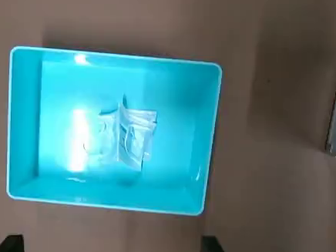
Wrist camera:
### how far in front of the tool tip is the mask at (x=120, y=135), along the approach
Approximately 16 inches.

